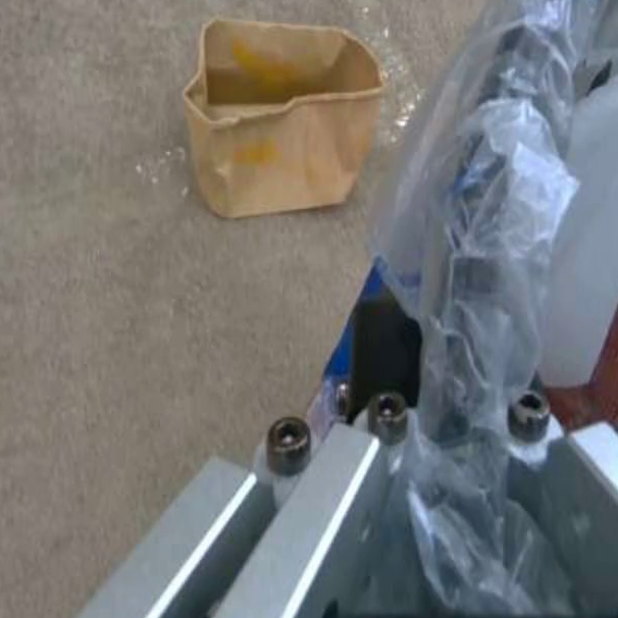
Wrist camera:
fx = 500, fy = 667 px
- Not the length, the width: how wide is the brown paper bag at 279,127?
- 16.6 cm
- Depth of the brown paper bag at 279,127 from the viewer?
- 43.0 cm
